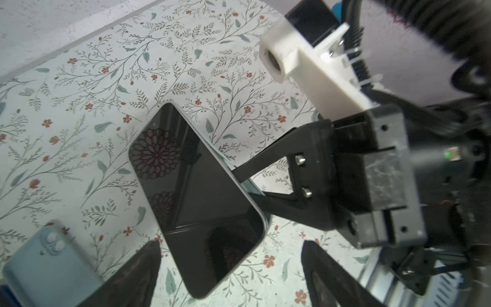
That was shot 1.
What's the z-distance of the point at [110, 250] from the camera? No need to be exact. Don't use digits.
twenty-six centimetres
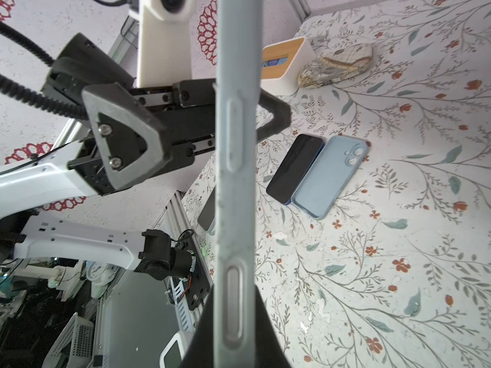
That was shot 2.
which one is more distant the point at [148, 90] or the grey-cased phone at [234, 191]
the point at [148, 90]
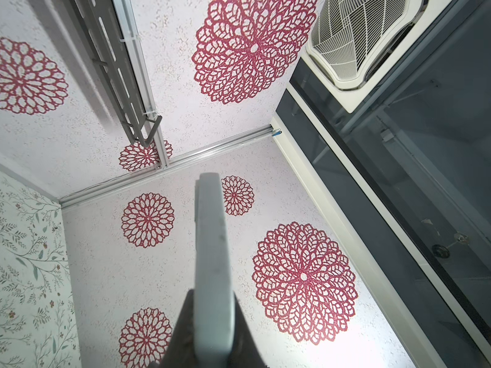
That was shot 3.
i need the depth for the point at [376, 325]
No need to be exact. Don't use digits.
eighty centimetres
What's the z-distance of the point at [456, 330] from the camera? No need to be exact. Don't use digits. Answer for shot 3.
two hundred twenty-three centimetres
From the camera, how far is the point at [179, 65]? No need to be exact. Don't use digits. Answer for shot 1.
forty centimetres
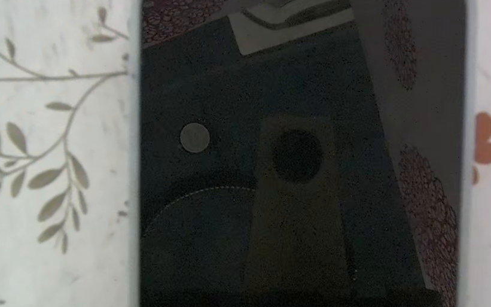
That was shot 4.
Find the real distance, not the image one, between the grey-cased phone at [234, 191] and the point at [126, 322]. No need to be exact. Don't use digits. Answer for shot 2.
eighty-one centimetres
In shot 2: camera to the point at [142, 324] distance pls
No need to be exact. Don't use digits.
fifty-eight centimetres
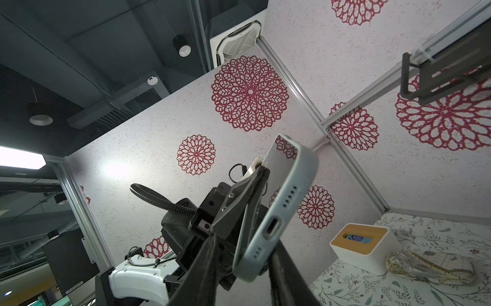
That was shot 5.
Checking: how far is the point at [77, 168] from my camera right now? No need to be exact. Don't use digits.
seventy-one centimetres
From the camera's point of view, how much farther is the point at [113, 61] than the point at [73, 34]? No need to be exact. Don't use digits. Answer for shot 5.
forty-five centimetres
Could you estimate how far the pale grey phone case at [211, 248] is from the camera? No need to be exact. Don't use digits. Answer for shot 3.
seven centimetres
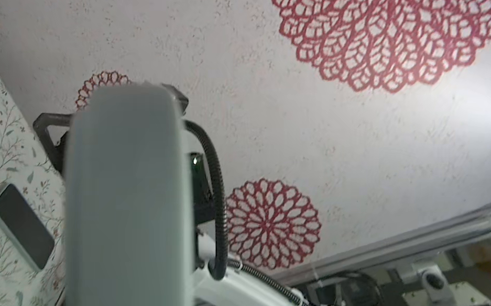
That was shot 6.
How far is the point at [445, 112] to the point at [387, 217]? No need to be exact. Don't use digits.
twenty-two centimetres
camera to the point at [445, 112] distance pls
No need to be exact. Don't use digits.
eighty centimetres
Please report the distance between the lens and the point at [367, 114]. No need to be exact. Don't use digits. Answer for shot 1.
eight centimetres
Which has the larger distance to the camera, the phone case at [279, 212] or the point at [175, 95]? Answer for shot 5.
the point at [175, 95]
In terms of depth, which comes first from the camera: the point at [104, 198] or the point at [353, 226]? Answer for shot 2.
the point at [353, 226]
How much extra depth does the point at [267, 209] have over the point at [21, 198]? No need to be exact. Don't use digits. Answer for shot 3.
forty-one centimetres
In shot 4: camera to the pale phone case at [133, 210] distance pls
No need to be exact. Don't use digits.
ten centimetres
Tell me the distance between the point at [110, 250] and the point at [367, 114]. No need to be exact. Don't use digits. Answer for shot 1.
thirty-four centimetres
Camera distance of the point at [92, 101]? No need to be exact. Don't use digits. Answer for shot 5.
two hundred thirty-five centimetres
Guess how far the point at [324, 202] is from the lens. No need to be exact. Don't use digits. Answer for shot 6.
eighty-six centimetres
